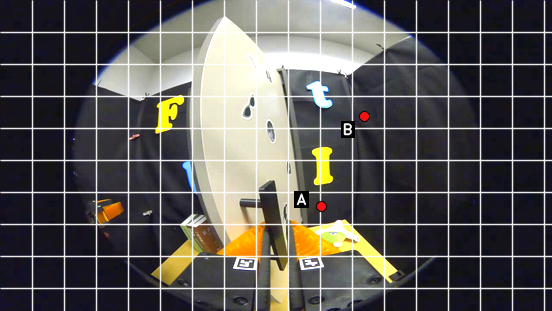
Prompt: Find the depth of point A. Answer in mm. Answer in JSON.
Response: {"answer_mm": 1017}

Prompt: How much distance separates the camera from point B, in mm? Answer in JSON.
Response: {"answer_mm": 870}

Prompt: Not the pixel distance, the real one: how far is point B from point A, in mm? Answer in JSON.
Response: {"answer_mm": 881}

